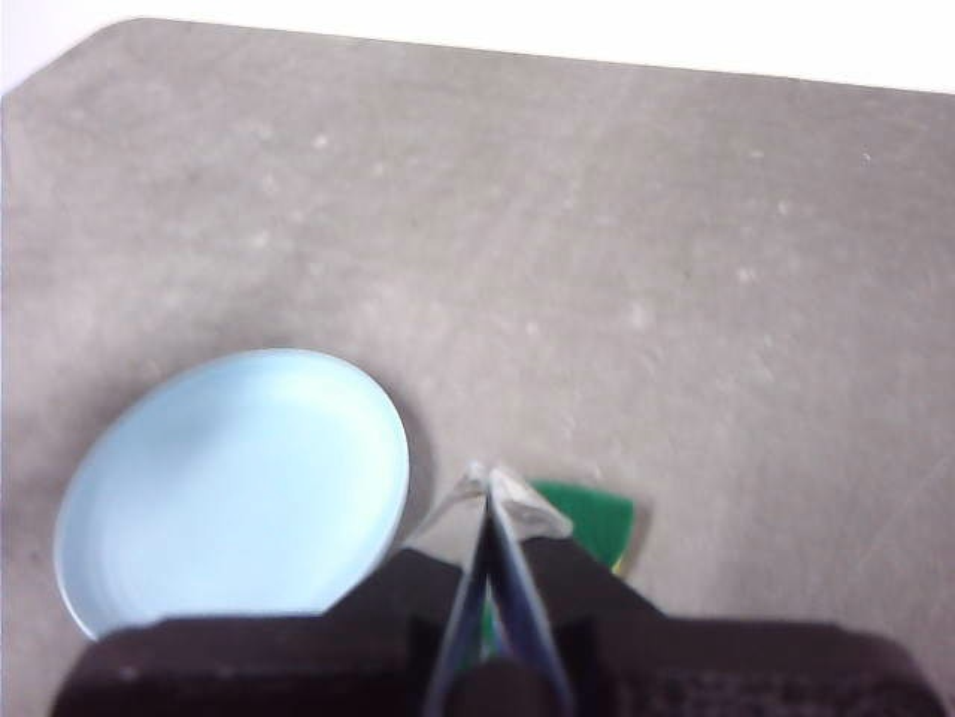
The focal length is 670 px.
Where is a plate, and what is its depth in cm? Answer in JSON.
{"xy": [233, 486], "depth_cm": 40.3}
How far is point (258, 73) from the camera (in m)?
0.736
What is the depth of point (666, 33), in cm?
65.0
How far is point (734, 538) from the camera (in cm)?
36.0
